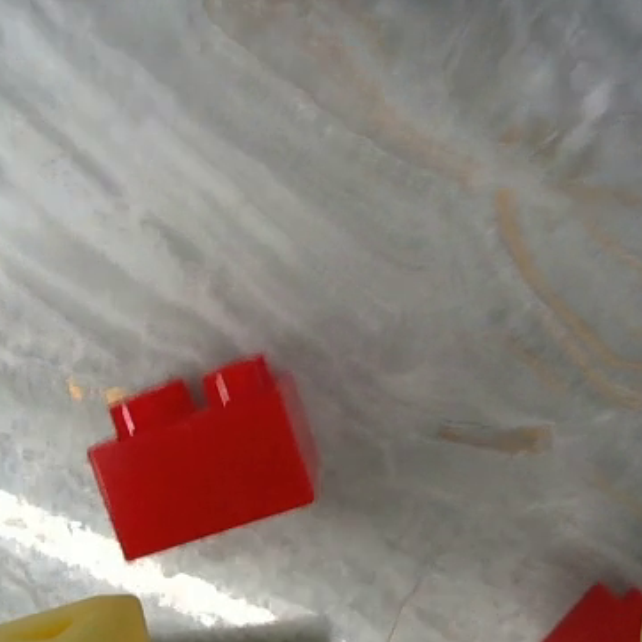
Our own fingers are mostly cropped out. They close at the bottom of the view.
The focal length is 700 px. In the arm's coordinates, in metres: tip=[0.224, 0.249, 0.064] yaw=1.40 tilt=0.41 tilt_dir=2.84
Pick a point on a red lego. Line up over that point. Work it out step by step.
Red lego: at (204, 454)
Going straight down, the gripper lands at: (379, 523)
Error right in the image ≈ -0.029 m
Error up in the image ≈ 0.020 m
Image right, in the arm's axes = (cos(yaw), sin(yaw)) = (cos(1.40), sin(1.40)) = (0.170, 0.985)
Image up, in the arm's axes = (-sin(yaw), cos(yaw)) = (-0.985, 0.170)
Move = error right * image right + error up * image up = -0.029 * (0.170, 0.985) + 0.020 * (-0.985, 0.170) = (-0.025, -0.025) m
Goal = tip + move = (0.224, 0.249) + (-0.025, -0.025) = (0.199, 0.224) m
Distance to move = sqrt((-0.025)^2 + (-0.025)^2) = 0.035 m
Lined up before moving (within 0.02 m)? 0.035 >= 0.02, so no
